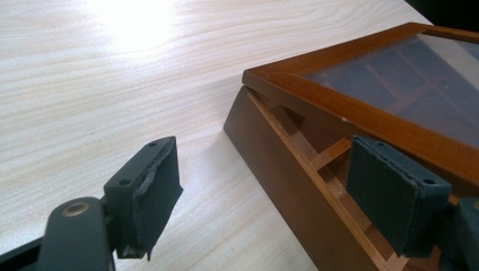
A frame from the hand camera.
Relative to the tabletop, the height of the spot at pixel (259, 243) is 0.0 centimeters.
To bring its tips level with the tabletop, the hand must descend 7.1 centimeters.
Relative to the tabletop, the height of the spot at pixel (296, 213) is 1.6 centimeters.
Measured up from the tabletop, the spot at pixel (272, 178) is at 1.6 centimeters.
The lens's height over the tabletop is 16.4 centimeters.
